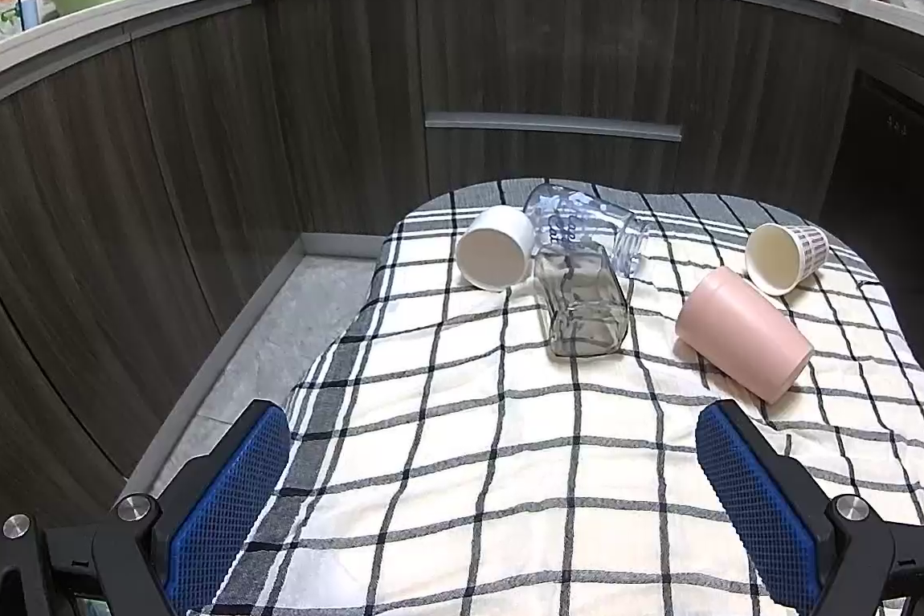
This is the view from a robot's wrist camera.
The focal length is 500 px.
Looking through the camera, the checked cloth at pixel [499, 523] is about 0.28 m away.
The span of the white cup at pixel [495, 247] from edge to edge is 0.07 m.
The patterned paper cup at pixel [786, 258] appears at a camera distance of 0.44 m.
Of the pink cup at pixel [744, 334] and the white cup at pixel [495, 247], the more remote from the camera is the white cup.
